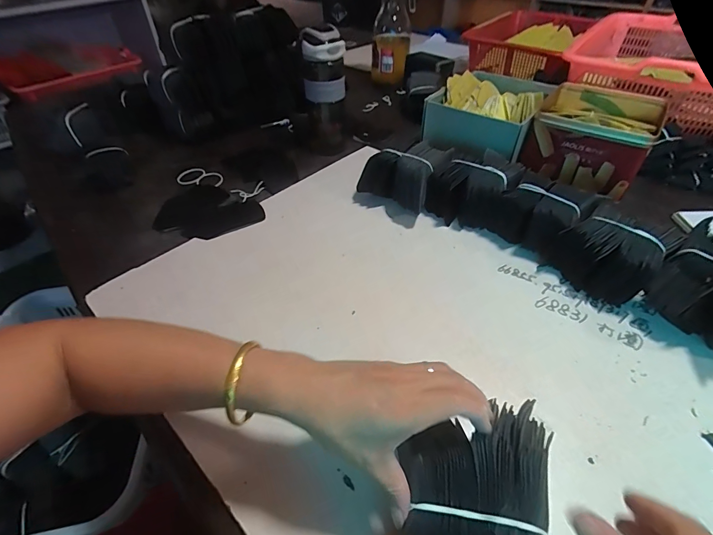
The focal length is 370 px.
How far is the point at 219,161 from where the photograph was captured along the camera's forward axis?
77.9cm

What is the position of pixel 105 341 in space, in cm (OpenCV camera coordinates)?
(-18.9, 5.6, 27.7)

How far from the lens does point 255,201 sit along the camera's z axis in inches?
25.26

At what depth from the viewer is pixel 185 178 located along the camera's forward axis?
0.717 meters

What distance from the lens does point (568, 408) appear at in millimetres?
378

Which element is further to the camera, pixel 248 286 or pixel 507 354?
pixel 248 286

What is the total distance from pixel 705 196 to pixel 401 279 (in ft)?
1.949

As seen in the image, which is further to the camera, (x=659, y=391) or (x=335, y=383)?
(x=659, y=391)

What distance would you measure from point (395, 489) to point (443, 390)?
0.078m

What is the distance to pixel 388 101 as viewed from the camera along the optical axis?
97.7 cm

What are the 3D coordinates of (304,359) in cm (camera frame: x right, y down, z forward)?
(-4.1, 7.2, 28.9)

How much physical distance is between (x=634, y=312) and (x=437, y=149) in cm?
36.5

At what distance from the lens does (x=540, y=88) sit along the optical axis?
0.730 meters

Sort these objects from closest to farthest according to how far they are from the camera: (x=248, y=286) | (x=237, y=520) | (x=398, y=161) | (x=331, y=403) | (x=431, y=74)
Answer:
1. (x=331, y=403)
2. (x=237, y=520)
3. (x=248, y=286)
4. (x=398, y=161)
5. (x=431, y=74)

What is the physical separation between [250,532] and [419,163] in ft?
1.679

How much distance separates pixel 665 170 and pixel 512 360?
0.555 meters

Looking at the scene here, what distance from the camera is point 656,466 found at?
1.103ft

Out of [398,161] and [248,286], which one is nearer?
[248,286]

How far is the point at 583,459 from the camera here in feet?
1.128

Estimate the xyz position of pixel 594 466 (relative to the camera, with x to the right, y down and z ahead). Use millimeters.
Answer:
(218, 182, 339)

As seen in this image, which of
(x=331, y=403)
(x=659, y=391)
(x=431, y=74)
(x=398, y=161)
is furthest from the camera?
(x=431, y=74)

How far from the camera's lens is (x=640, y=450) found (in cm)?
34.6

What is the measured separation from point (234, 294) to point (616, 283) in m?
0.498
